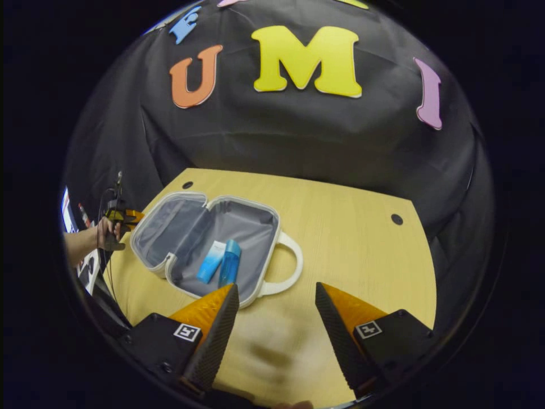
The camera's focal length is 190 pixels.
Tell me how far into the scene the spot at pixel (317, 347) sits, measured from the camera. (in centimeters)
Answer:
24.9 cm.
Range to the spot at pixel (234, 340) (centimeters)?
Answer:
26.7 cm.
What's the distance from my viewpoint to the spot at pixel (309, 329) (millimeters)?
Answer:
285 mm.
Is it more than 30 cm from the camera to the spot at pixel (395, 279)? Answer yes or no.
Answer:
Yes.
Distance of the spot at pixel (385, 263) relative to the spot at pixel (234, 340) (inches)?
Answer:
16.3 in.
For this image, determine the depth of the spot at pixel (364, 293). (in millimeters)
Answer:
339 mm.
